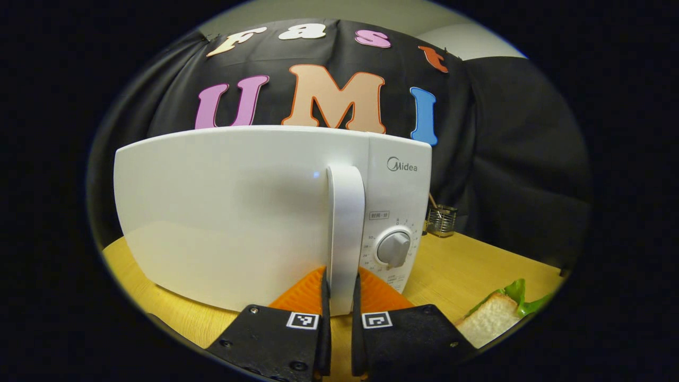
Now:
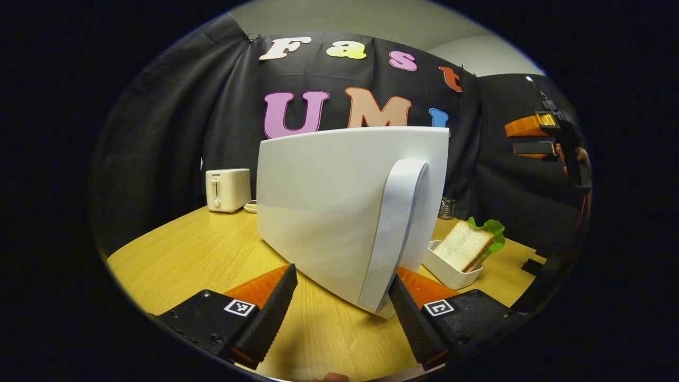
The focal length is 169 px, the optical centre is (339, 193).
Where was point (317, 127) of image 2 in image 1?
[251, 120]
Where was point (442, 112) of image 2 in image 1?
[427, 93]
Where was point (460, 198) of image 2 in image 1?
[457, 202]
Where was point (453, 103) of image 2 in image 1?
[440, 83]
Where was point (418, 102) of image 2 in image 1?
[394, 79]
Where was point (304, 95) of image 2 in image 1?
[240, 83]
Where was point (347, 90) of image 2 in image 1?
[292, 68]
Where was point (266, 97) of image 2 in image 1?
[201, 94]
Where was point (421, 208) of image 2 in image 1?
moved
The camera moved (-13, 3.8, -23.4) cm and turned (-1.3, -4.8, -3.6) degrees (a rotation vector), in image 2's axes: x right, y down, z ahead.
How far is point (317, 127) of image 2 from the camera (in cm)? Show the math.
Same point in image 1: (251, 120)
Lens distortion: too large to triangulate
Depth by eye: about 70.0 cm
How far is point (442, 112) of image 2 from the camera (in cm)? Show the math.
Same point in image 1: (427, 93)
Lens distortion: too large to triangulate
Depth by eye: about 73.8 cm
